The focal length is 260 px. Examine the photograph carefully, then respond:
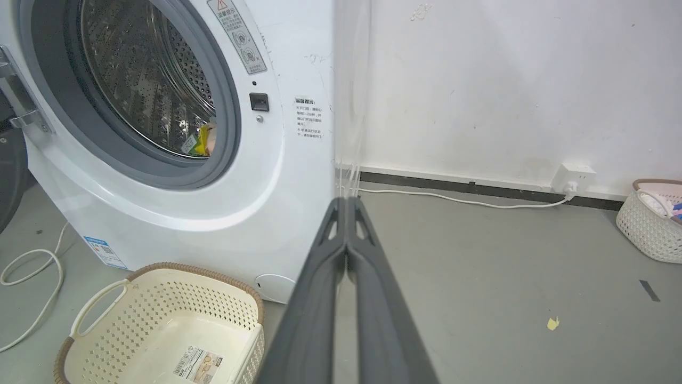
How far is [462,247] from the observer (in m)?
0.805

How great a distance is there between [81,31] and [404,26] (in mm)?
666

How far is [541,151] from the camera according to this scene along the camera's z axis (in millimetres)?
798

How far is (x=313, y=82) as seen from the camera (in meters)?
0.292

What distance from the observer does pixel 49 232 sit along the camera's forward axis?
792 millimetres

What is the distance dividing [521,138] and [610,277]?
476mm

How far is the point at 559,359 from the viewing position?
1.824 ft

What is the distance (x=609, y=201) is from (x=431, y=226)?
678mm

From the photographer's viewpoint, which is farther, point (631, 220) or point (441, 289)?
point (631, 220)

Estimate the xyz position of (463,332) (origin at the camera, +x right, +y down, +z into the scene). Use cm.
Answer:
(28.6, 29.1, 60.5)

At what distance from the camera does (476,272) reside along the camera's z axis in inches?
28.88

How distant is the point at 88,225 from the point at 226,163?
0.435m

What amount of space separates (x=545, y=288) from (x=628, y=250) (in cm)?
39.5

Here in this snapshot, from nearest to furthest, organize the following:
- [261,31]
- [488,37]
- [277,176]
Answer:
[261,31], [277,176], [488,37]

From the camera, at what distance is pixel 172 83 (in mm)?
573

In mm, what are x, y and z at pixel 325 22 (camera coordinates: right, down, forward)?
(-15, -182, 257)

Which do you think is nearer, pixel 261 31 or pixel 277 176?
pixel 261 31

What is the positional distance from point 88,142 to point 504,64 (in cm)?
94.0

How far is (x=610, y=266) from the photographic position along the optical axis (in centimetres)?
75.5

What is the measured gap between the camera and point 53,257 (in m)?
0.722

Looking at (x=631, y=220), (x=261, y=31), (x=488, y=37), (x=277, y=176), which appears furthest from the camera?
(x=631, y=220)

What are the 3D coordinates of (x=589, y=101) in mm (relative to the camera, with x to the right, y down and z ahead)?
(689, -294, 703)
